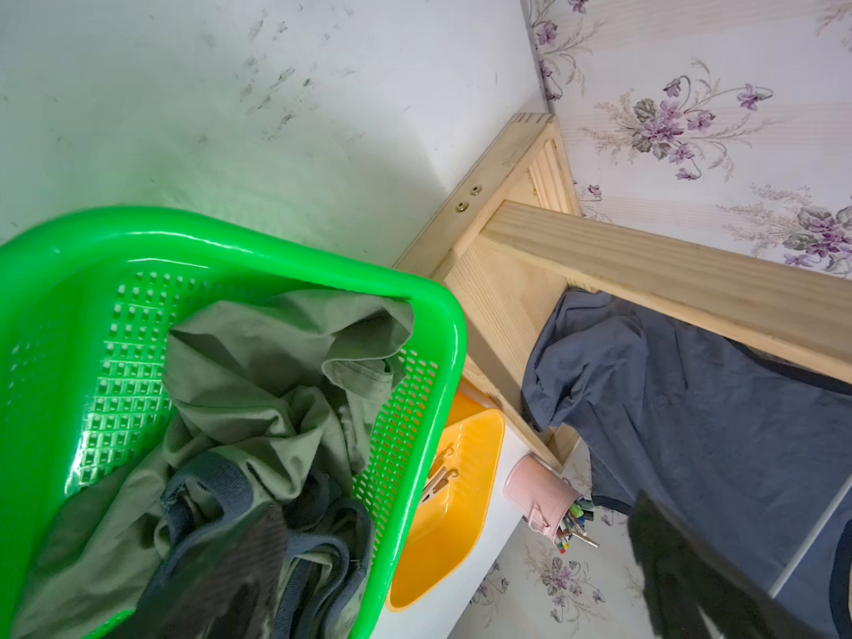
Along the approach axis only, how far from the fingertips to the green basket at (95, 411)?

Approximately 11.3 cm.

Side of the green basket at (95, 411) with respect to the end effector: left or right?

Left, that's it.

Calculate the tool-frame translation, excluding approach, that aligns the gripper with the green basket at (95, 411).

It's 23.0 cm to the left and 6.4 cm down in the gripper's frame.

